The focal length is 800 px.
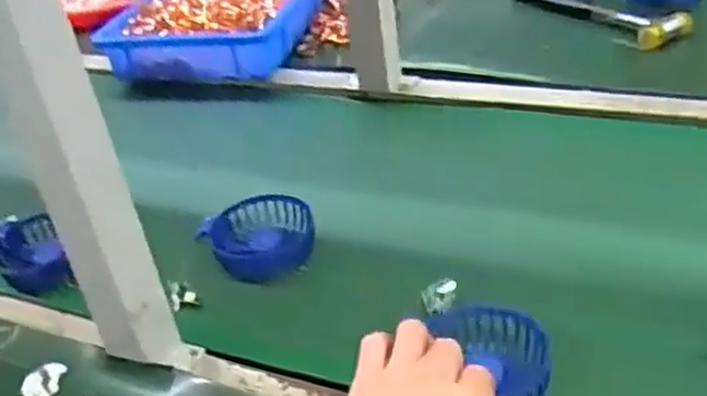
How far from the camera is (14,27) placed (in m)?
0.417

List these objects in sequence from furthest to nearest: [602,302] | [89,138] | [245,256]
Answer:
[602,302], [245,256], [89,138]

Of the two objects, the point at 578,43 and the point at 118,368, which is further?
the point at 578,43

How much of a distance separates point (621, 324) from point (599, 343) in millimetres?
29

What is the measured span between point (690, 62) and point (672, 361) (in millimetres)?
373

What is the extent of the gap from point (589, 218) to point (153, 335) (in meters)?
0.478

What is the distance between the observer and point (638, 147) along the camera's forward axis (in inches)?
32.60

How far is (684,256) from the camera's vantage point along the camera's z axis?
2.705 ft

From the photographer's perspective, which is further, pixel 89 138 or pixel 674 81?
pixel 674 81

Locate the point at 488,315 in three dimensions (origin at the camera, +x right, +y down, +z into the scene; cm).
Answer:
(9.3, 8.2, 55.4)

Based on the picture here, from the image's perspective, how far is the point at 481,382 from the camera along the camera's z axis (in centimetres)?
44.8

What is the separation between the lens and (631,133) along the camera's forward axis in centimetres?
82.7

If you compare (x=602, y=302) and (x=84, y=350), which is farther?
(x=602, y=302)

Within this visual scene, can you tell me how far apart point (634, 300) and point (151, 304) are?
0.504m

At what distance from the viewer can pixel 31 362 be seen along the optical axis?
23.45 inches

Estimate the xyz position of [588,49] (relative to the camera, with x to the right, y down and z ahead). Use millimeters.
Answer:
(290, -184, 1006)

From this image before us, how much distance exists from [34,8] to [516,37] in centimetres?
70.4

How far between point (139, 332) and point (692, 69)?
737 mm

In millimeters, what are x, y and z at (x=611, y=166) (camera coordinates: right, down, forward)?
(264, -32, 831)

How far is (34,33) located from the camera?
427mm

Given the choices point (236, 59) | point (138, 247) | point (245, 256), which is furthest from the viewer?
point (236, 59)

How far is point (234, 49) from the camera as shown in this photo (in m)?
0.932

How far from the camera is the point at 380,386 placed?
1.436 feet
